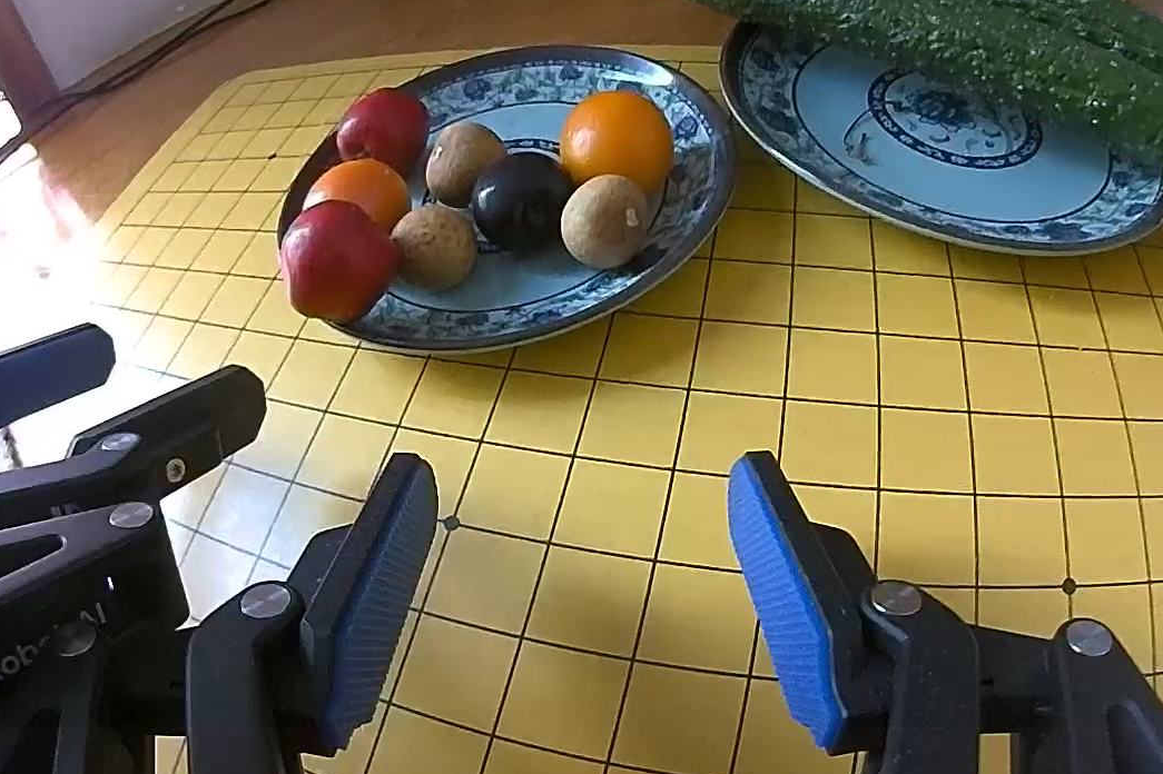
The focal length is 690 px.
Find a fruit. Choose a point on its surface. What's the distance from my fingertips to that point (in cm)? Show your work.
Where the fingertips would meet: pixel (592, 478), depth ≈ 12.9 cm
Fruit: pixel (485, 204), depth ≈ 18.8 cm
Ahead = object depth - fingertip depth = 18.8 - 12.9 = 5.9 cm
Right of the fingertips ≈ -2.9 cm
Down from the fingertips ≈ -6.0 cm
Straight-line distance = √(ahead² + right² + down²) = √(5.9² + (-2.9)² + (-6.0)²) = 8.9 cm
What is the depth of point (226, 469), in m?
0.167
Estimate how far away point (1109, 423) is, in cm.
13.5
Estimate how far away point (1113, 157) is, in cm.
18.8
